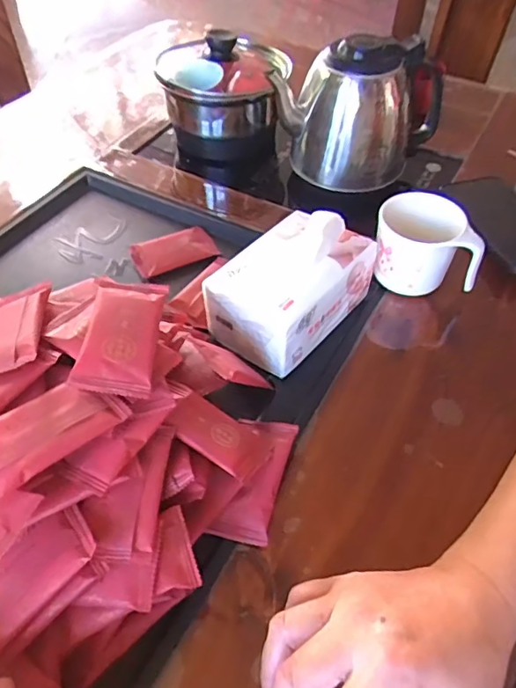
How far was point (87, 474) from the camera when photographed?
325 millimetres

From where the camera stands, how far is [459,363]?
0.467 metres

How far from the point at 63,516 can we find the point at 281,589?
0.144 meters

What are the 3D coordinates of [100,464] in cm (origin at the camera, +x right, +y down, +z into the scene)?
(-9.6, 7.4, 32.5)

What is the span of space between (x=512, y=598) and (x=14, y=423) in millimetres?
297

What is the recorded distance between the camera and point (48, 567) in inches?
11.88

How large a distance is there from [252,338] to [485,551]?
0.234 m

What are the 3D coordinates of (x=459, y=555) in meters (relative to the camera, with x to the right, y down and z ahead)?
(0.120, 0.127, 0.319)

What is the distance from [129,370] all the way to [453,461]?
0.818 feet

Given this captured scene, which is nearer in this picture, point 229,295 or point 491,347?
point 229,295

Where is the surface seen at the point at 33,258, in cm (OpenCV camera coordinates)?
(-23.8, -9.1, 56.7)

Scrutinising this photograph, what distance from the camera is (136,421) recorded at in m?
0.340

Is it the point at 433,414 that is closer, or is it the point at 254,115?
the point at 433,414

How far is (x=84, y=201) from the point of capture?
62.2 centimetres

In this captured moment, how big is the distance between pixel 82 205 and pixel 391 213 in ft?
1.156

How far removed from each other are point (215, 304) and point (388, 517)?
0.714 ft

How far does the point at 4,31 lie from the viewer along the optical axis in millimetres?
935

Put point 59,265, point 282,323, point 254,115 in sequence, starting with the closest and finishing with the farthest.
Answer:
1. point 282,323
2. point 59,265
3. point 254,115

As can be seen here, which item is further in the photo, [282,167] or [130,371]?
[282,167]

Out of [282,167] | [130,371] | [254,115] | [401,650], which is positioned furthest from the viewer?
[282,167]

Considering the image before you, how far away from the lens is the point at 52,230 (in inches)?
23.22

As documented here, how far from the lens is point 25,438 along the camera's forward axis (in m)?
0.306

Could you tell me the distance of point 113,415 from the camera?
328 mm
